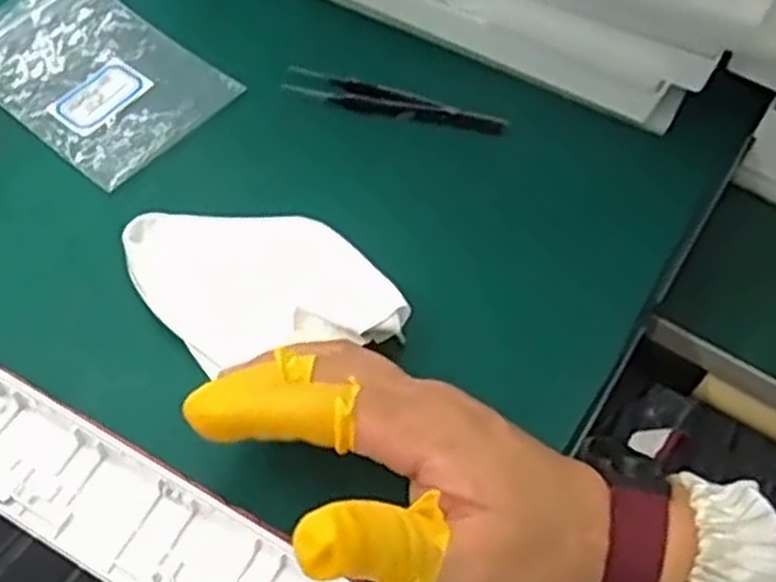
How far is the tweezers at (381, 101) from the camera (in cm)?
45.2
